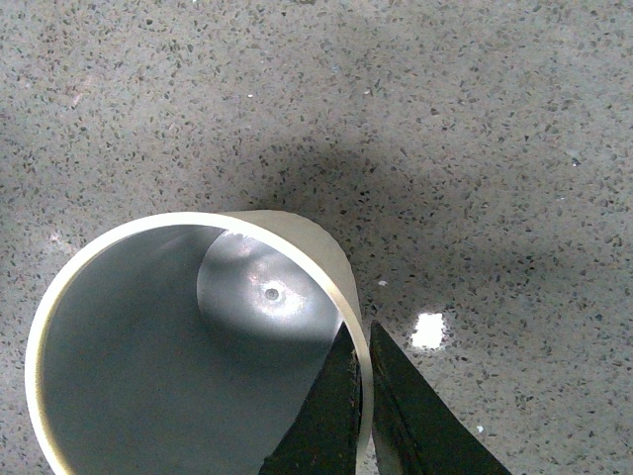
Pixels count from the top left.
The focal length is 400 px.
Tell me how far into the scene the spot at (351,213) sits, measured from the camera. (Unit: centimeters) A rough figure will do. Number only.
18

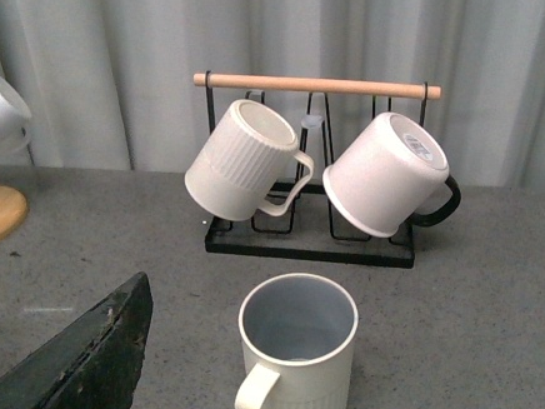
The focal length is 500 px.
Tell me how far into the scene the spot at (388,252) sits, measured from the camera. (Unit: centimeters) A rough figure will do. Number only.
54

